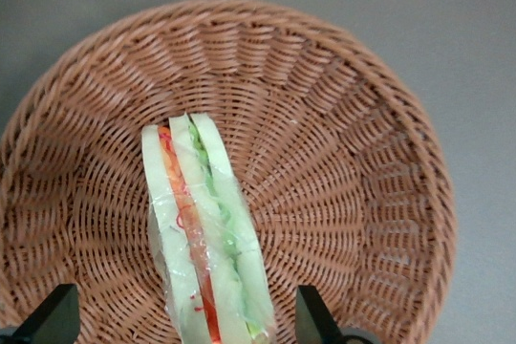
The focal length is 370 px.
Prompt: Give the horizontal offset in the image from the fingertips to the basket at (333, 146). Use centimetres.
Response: right by 9.6 centimetres

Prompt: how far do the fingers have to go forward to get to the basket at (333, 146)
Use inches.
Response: 4.5 inches

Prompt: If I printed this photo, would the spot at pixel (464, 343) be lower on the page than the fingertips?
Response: yes

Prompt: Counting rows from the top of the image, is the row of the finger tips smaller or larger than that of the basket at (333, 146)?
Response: larger

